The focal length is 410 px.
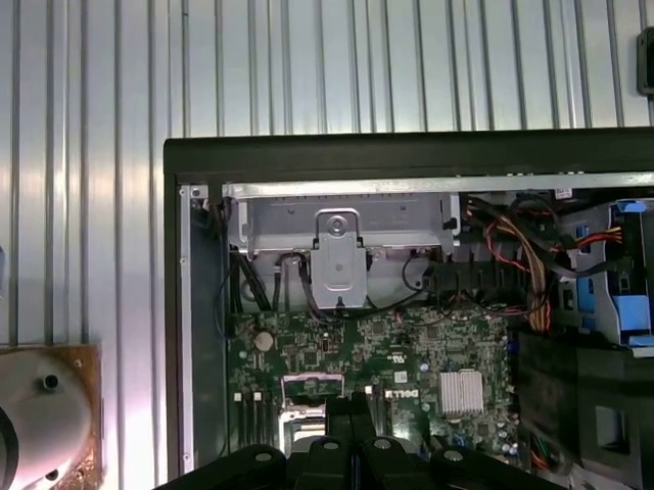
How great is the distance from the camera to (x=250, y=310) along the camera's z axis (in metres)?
0.46

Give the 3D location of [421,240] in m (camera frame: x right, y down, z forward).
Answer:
(0.087, -0.008, 0.366)

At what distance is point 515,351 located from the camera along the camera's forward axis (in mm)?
427

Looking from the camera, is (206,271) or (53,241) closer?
(206,271)

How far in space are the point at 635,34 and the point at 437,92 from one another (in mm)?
256

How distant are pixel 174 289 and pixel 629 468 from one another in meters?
0.36

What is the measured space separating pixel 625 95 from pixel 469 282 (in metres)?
0.34

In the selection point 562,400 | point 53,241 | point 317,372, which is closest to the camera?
point 562,400

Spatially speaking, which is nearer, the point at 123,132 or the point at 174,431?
the point at 174,431

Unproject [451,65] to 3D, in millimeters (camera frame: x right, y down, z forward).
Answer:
(152, -221, 485)

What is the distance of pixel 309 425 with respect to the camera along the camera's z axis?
1.395 feet

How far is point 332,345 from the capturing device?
0.44 m

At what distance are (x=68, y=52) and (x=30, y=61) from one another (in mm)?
47

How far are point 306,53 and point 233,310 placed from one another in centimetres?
31.5

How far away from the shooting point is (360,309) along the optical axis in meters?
0.44

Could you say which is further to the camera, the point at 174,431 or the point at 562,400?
the point at 562,400

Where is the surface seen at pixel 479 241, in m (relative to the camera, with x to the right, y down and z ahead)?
(0.139, -0.007, 0.363)

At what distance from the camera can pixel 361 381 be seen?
0.43 m

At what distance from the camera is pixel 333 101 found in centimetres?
48.1

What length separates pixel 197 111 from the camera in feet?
1.57

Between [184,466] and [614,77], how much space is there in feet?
2.02

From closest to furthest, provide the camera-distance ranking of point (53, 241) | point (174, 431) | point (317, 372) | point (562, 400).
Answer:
point (174, 431)
point (562, 400)
point (317, 372)
point (53, 241)

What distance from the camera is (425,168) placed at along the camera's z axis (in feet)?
0.98
